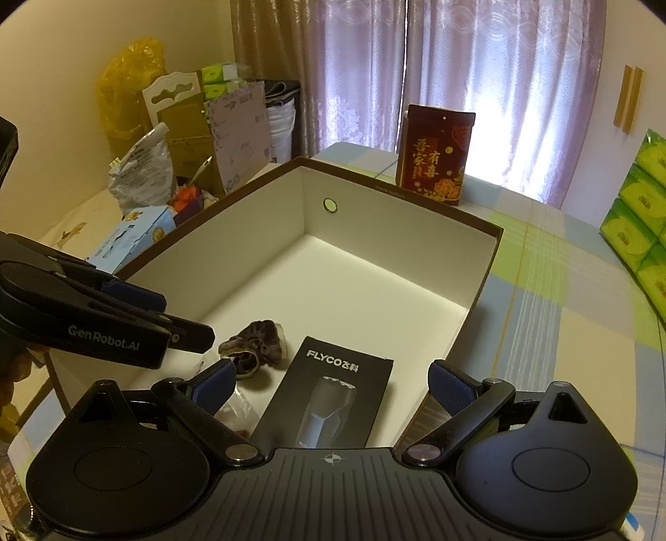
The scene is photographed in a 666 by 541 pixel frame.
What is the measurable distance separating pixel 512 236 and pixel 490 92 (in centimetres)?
103.8

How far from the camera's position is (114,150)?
1.084m

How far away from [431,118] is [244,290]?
332 millimetres

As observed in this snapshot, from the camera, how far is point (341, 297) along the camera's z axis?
35.6 centimetres

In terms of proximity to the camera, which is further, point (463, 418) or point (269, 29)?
point (269, 29)

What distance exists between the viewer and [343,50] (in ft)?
3.780

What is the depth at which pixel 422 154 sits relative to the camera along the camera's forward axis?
413mm

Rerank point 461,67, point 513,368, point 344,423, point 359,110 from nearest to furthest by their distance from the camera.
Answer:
point 344,423
point 513,368
point 461,67
point 359,110

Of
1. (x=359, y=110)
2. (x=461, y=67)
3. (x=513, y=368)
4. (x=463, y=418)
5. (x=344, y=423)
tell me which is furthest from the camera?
(x=359, y=110)

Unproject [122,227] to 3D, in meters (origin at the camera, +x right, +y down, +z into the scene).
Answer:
(-0.490, -0.138, 0.588)

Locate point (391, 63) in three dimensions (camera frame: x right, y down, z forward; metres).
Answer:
(0.258, -0.995, 1.100)

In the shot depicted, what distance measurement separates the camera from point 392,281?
370 millimetres

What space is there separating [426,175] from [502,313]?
0.238m

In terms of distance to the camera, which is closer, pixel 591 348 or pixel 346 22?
pixel 591 348

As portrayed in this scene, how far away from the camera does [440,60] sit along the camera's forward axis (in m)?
1.023

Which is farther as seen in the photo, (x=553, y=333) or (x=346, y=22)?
(x=346, y=22)

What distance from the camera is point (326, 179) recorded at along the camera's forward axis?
33.4 cm

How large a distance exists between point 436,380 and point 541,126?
1.399 m

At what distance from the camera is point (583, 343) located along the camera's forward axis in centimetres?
29.1

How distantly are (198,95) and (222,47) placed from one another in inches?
25.23

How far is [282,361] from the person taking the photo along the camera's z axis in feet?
0.960

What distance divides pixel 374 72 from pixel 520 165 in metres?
0.792

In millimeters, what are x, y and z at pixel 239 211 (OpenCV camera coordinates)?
(-94, -75, 296)
